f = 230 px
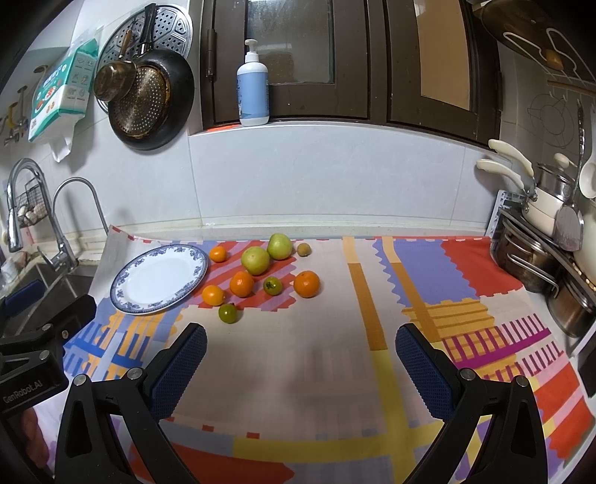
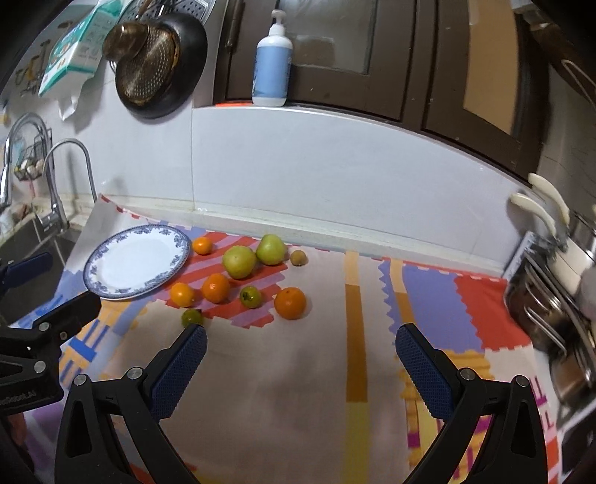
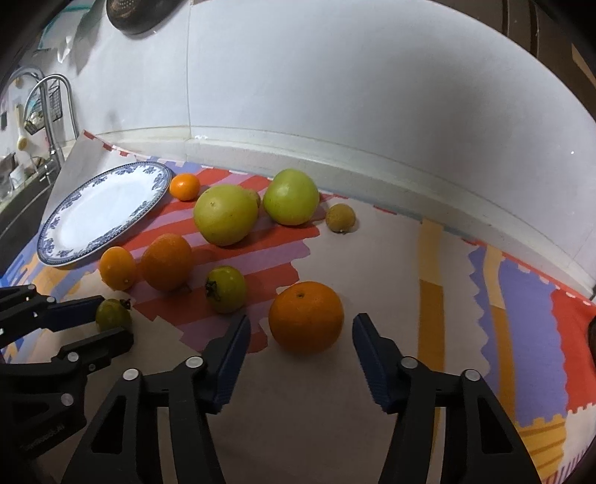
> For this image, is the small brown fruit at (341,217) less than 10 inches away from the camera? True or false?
True.
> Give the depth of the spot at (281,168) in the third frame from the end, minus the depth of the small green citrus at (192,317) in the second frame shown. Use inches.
6.8 inches.
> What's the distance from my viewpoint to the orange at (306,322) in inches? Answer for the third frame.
About 4.4 inches.
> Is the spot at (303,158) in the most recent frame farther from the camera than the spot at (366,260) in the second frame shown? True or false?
False.
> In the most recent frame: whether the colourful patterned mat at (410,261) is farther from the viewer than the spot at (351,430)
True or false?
True.
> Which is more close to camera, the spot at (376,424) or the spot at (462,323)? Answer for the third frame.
The spot at (376,424).
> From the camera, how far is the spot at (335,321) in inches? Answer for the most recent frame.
About 4.5 inches.
